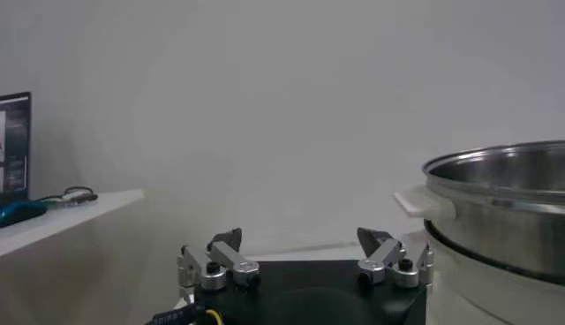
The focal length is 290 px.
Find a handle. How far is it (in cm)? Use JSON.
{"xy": [422, 204], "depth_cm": 30.4}
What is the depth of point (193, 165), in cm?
70.5
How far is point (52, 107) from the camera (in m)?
0.73
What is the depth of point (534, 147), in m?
0.42
